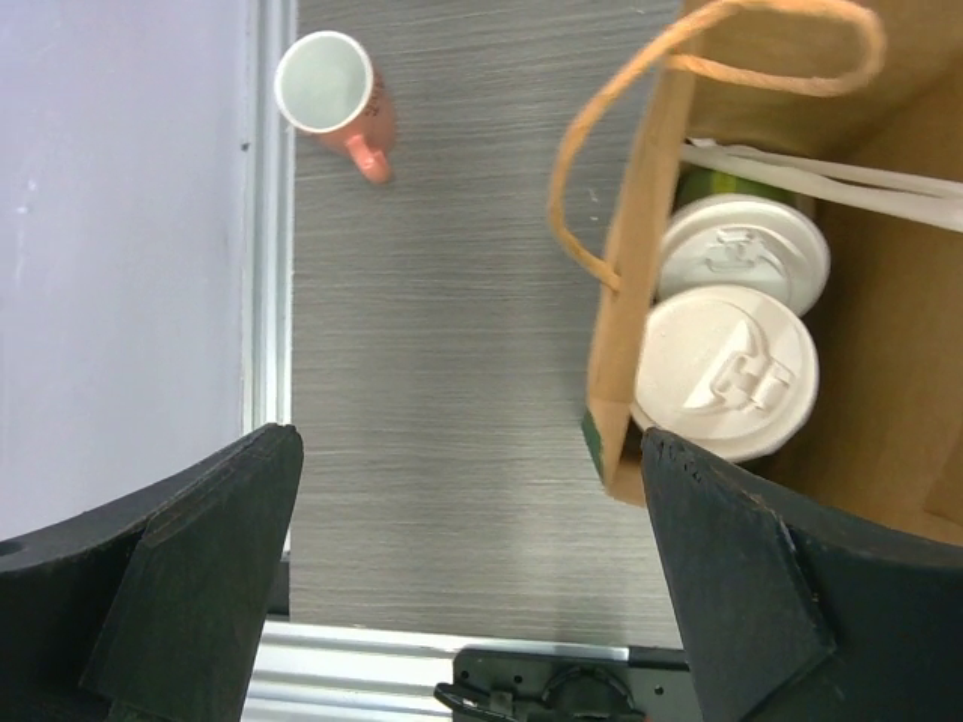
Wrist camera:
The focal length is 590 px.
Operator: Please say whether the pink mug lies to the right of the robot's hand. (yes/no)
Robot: No
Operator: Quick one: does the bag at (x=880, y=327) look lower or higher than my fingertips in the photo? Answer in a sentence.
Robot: In the photo, the bag at (x=880, y=327) appears higher than the fingertips.
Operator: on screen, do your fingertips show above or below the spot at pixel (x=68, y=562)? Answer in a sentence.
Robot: In the 2D image, the fingertips are above the spot at pixel (x=68, y=562).
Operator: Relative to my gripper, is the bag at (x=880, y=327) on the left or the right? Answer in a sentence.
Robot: To grasp the bag, the jaws have to slide right.
